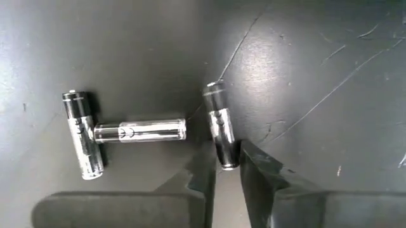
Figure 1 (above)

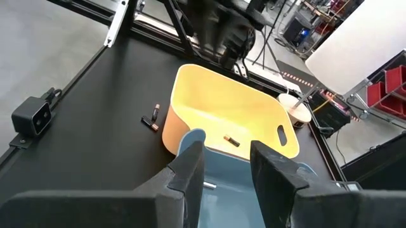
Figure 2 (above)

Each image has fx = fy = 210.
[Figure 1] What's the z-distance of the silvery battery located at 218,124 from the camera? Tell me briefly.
That's 10.2 centimetres.
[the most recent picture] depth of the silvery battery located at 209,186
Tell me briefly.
Depth: 40.0 centimetres.
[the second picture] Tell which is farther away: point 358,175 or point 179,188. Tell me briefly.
Point 358,175 is further away.
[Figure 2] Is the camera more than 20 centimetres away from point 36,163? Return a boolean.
true
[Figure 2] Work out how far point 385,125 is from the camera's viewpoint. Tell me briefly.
Around 400.2 centimetres.
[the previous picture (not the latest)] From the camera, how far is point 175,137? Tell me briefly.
10.2 centimetres, roughly.
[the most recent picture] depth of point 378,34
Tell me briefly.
51.1 centimetres.
